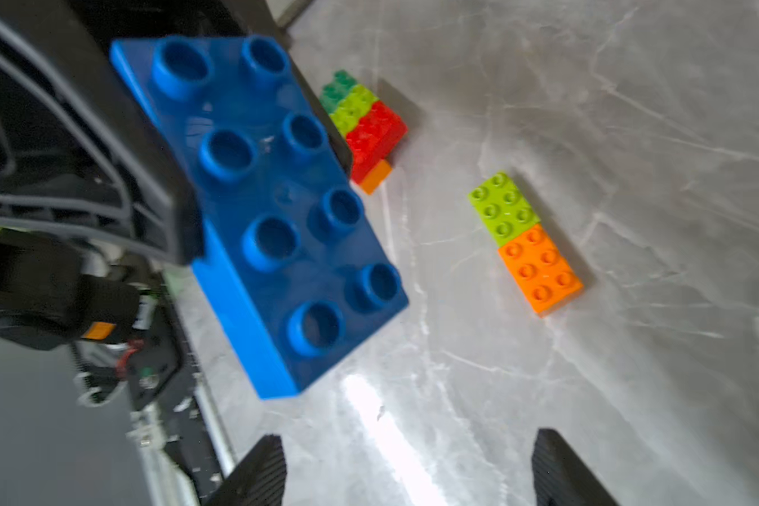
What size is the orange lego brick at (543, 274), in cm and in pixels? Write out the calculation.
Physical size: about 4.9 cm
Edge pixels: (519, 236), (562, 304)
Size in pixels = sqrt((562 - 519)^2 + (304 - 236)^2) = 80 px
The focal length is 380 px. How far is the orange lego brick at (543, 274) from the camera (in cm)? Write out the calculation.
Distance = focal length * physical size / size in pixels = 380 * 4.9 / 80 = 23.3 cm
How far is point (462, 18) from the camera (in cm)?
36.9
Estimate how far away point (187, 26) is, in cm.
11.2
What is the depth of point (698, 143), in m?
0.243
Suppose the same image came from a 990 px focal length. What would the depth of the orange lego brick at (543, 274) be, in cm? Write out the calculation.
Distance = focal length * physical size / size in pixels = 990 * 4.9 / 80 = 60.6 cm
